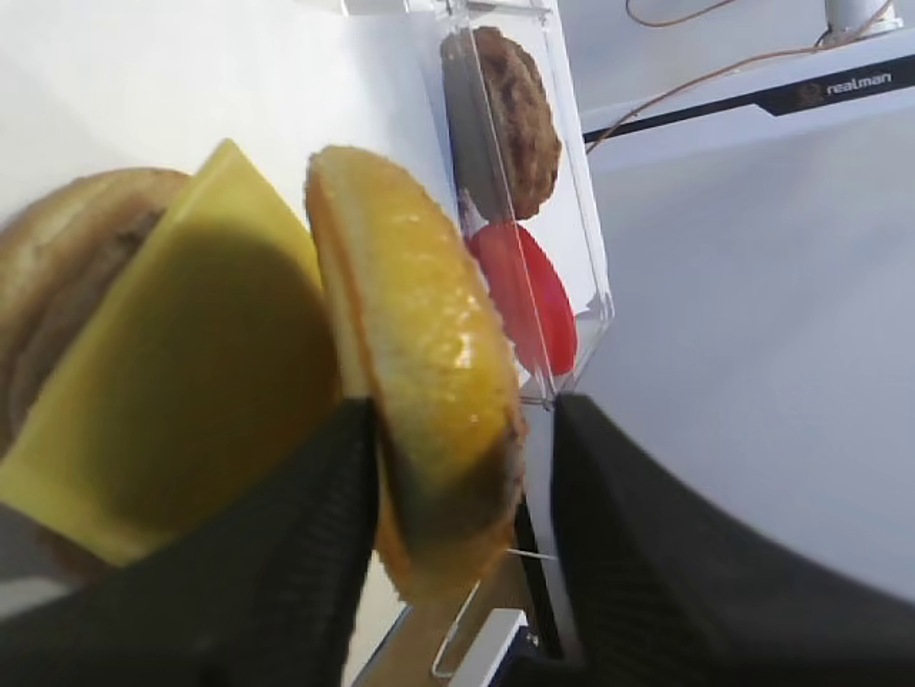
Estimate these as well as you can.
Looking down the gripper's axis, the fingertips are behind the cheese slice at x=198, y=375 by 29 mm.
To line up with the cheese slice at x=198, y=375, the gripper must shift left.
